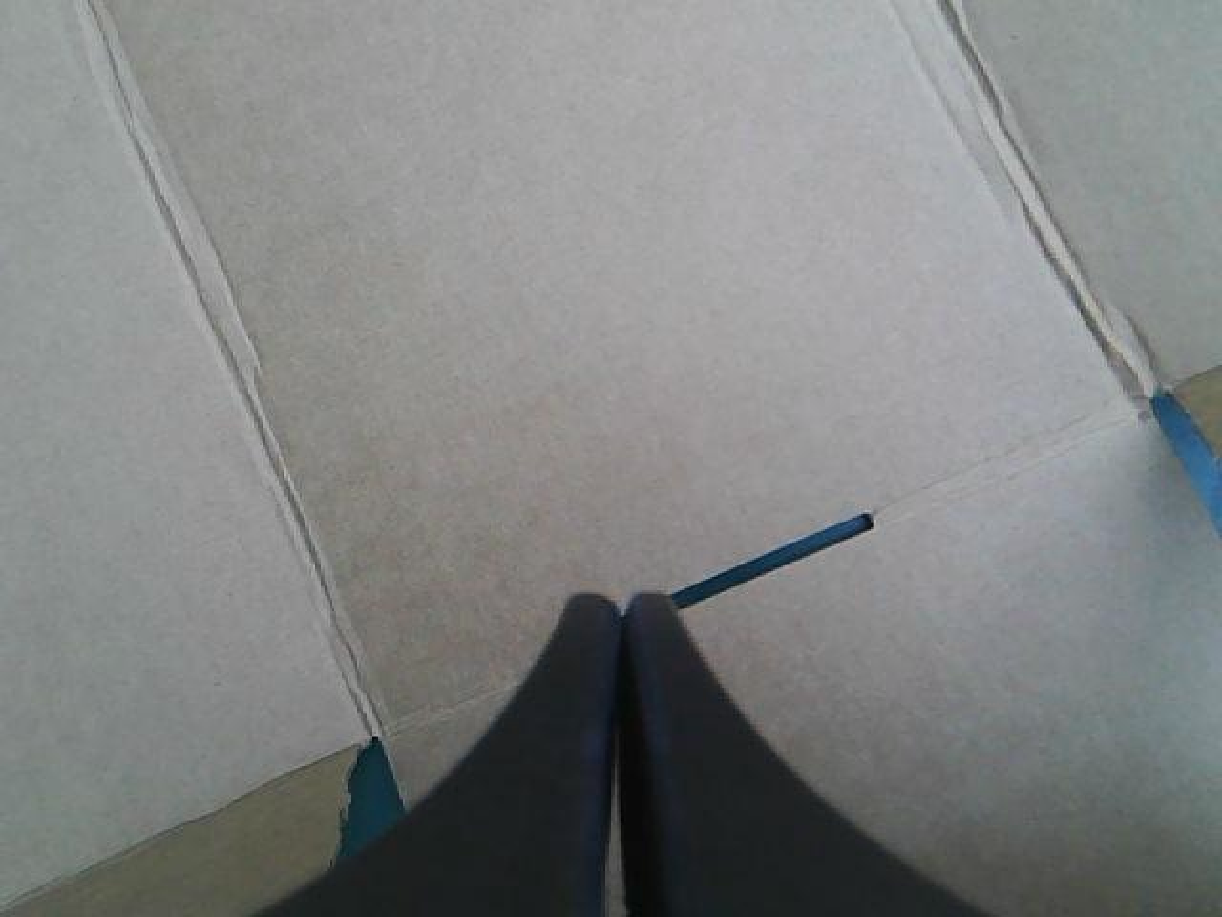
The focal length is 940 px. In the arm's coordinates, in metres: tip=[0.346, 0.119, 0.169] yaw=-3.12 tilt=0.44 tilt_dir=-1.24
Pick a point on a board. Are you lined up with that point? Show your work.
Board: at (611, 285)
Spot straight below the gripper: (667, 581)
Error right in the image ~ -0.014 m
Error up in the image ~ 0.066 m
Image right, in the arm's axes = (cos(yaw), sin(yaw)) = (cos(-3.12), sin(-3.12)) = (-1.000, -0.022)
Image up, in the arm's axes = (-sin(yaw), cos(yaw)) = (0.022, -1.000)
Move = error right * image right + error up * image up = -0.014 * (-1.000, -0.022) + 0.066 * (0.022, -1.000) = (0.015, -0.066) m
Goal = tip + move = (0.346, 0.119) + (0.015, -0.066) = (0.361, 0.053) m
Length of the move = sqrt(0.015**2 + (-0.066)**2) = 0.068 m
Lined up (within 0.02 m)? 0.068 >= 0.02, so no
